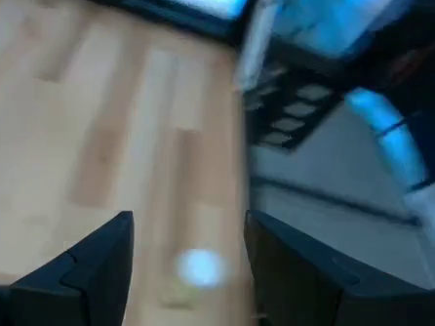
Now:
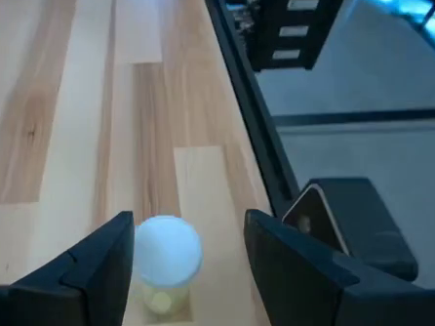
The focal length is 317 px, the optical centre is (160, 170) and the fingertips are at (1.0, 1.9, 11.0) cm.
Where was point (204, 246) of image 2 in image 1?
[217, 271]
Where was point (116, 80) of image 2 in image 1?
[166, 138]
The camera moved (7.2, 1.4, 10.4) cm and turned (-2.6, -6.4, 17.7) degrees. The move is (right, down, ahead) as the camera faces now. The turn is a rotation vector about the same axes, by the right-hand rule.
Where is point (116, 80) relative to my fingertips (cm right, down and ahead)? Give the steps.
Match in image 1: (166, 138)
Lens distortion: small
Corrected for the turn = (166, 138) rotated by (2.6, 6.4, -17.7) degrees = (189, 118)
Parallax in x = 189 - 116 = 73 px
Pixels from centre = 189 - 160 = 29 px
Depth = (focal length * move right - pixels from centre * move ahead) / parallax = (317 * 7.2 - 29 * 10.4) / 73 = (2282.4 - 301.6) / 73 = 1980.8 / 73 = 27.1 cm
Right of the camera = (x - centre x) * depth / focal length = (116 - 160) * 27.1 / 317 = -3.8 cm
Down from the camera = (y - centre y) * depth / focal length = (80 - 170) * 27.1 / 317 = -7.7 cm
From the fingertips = (right, down, depth) - fingertips = (-3.8, -7.7, 27.1) - (1.0, 1.9, 11.0) = (-4.8, -9.6, 16.1) cm
Would the fingertips close on that exact spot? no
